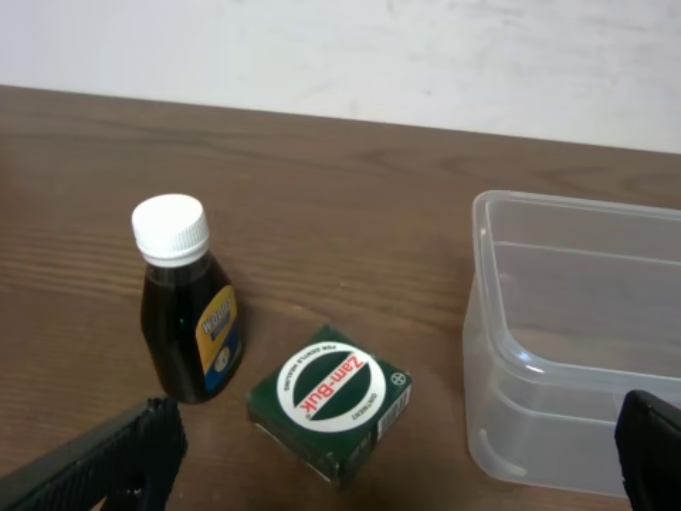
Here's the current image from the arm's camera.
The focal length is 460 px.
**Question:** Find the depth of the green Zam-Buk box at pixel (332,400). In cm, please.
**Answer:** 23.4 cm

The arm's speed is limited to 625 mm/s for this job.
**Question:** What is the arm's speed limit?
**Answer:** The arm's speed limit is 625 mm/s.

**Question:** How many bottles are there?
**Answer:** Just one bottle.

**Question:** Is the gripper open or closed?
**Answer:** The gripper is open.

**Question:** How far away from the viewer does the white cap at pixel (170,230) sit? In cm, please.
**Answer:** 20.6 cm

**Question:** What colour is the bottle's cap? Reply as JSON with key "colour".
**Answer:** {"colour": "white"}

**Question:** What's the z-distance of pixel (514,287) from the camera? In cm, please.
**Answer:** 30.1 cm

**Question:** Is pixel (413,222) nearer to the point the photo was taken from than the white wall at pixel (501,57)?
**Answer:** Yes

